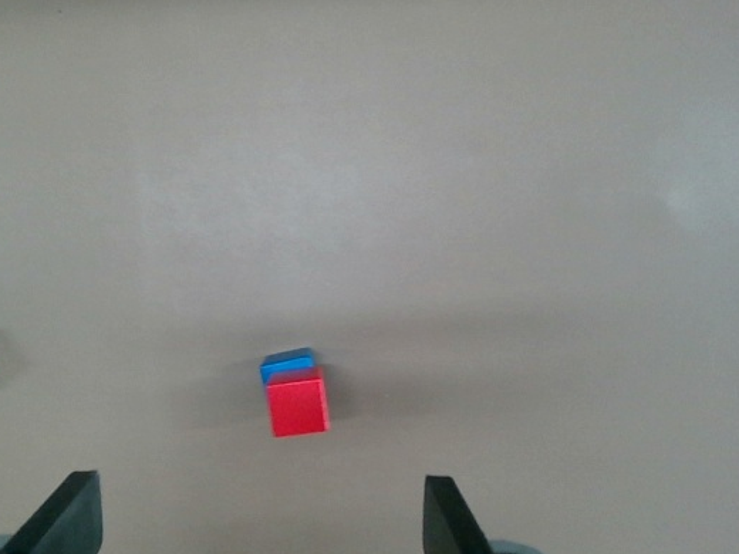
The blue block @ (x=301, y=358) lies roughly 37 centimeters from the fingertips.
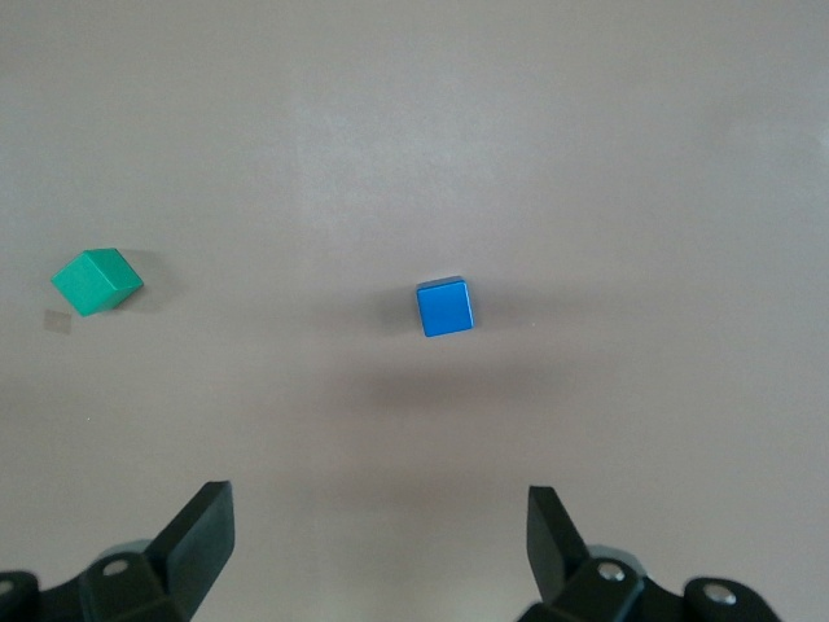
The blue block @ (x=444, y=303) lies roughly 34 centimeters from the fingertips.
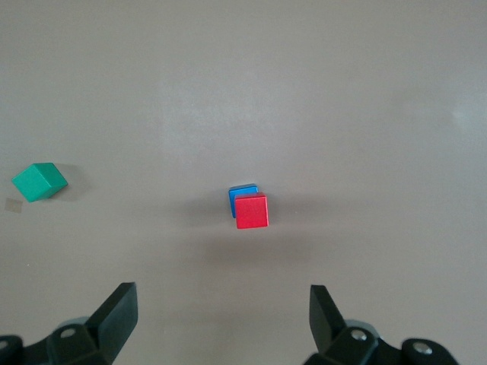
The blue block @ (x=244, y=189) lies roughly 35 centimeters from the fingertips.
